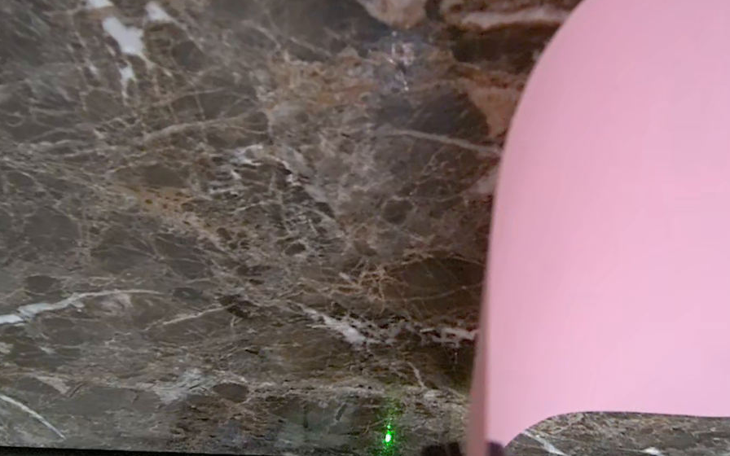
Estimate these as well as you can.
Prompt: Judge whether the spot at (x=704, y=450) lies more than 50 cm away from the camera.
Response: No

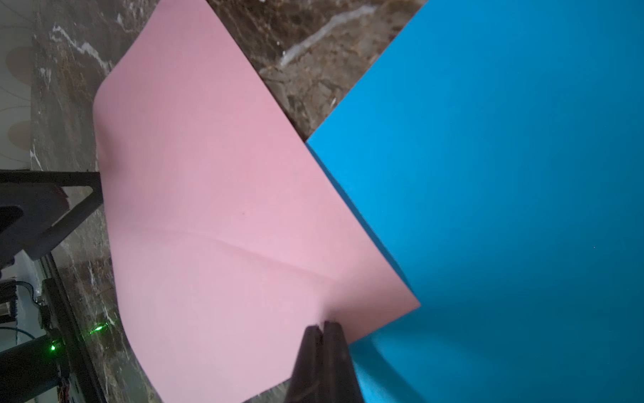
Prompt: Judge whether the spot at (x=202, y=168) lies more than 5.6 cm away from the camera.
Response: Yes

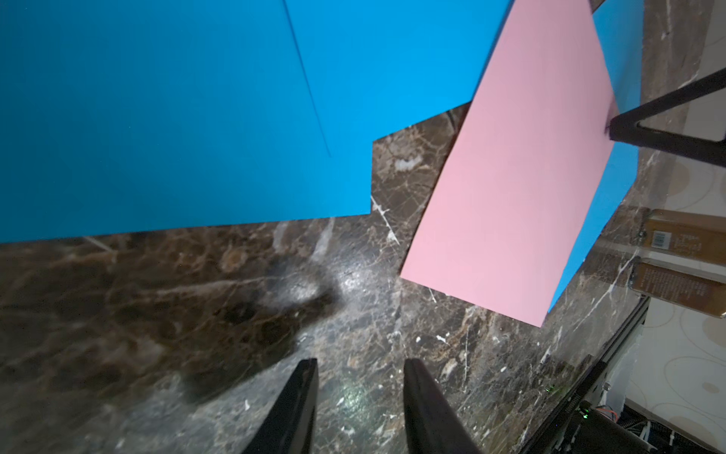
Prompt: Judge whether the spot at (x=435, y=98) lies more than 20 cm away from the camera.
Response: No

